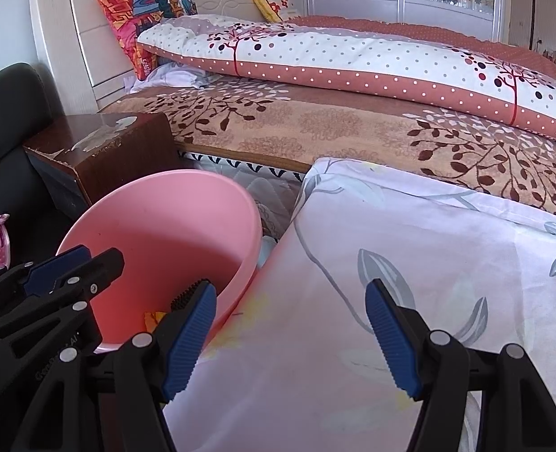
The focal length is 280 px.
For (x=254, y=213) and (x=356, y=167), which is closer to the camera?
(x=254, y=213)

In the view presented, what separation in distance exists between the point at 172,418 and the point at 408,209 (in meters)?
0.29

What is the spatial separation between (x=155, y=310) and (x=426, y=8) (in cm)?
259.7

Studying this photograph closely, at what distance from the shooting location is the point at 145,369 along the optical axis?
0.216 ft

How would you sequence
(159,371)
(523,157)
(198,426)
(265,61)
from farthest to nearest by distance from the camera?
(265,61)
(523,157)
(198,426)
(159,371)

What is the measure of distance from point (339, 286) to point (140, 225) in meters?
0.25

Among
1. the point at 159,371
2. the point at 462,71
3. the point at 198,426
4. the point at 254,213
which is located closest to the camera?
the point at 159,371

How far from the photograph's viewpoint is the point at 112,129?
36.8 cm

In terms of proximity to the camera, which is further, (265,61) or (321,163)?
(265,61)

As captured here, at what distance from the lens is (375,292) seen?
106 millimetres

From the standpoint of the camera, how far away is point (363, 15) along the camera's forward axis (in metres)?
1.81

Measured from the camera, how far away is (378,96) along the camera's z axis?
1.564 ft

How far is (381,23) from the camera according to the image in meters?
1.12

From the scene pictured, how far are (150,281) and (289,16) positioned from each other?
63.11 inches

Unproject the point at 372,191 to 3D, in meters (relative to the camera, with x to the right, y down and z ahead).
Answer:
(0.103, -0.038, 0.289)

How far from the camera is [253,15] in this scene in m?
1.23

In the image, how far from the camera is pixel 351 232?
258 mm

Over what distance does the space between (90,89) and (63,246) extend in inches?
29.11

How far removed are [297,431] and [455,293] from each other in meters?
0.17

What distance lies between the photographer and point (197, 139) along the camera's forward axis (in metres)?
0.45

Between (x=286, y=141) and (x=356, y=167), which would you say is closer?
(x=356, y=167)

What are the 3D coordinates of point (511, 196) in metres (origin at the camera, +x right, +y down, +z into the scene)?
(0.304, -0.035, 0.262)

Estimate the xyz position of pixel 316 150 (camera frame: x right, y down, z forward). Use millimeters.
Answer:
(54, -105, 375)
